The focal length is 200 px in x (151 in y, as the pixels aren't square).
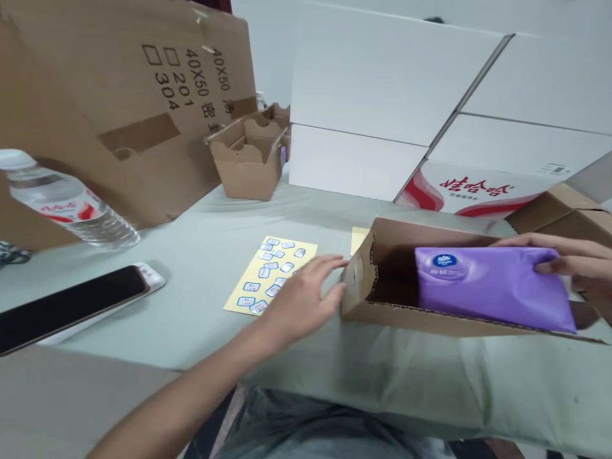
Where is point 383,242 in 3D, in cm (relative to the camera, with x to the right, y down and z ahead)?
(11.5, 2.5, 29.1)

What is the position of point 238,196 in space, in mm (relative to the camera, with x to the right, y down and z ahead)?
(-181, -117, 555)

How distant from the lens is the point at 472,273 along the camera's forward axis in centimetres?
19.8

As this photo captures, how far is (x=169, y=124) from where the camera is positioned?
40.3cm

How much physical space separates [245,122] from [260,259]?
0.52 metres

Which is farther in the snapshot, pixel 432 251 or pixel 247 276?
pixel 247 276

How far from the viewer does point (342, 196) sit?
0.61 metres

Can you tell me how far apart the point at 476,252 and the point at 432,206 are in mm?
486

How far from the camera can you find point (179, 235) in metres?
0.45

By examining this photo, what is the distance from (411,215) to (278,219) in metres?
0.39

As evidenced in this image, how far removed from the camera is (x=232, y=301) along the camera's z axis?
34.8 cm

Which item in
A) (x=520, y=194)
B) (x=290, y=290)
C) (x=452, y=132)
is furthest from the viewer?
(x=520, y=194)

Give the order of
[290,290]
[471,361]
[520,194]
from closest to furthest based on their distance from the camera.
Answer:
[290,290] → [471,361] → [520,194]

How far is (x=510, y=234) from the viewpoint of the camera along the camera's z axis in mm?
559

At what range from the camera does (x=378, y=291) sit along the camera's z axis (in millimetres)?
324

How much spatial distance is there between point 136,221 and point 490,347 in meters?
0.71

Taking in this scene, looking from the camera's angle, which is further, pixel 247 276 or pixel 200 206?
pixel 200 206

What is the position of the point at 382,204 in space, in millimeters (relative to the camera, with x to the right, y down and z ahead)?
(236, -103, 608)

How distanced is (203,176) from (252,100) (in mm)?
383

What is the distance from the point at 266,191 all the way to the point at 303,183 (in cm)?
13.7

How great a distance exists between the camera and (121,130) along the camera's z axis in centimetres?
32.6

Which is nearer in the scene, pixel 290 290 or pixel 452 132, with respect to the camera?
pixel 290 290

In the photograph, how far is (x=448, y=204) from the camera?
23.33 inches
